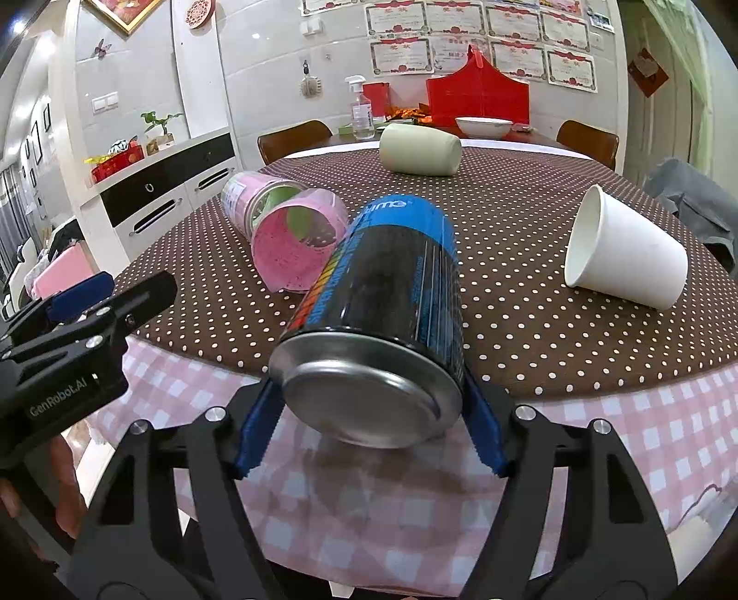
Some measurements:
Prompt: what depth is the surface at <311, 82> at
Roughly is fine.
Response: Its depth is about 44 in.

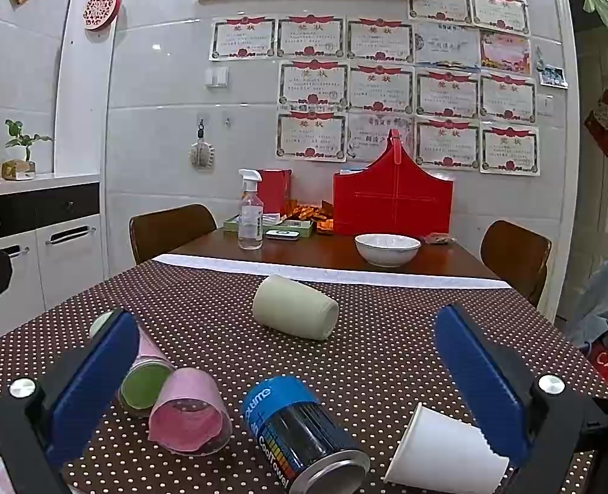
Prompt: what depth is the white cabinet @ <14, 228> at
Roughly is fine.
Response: Its depth is about 41 in.

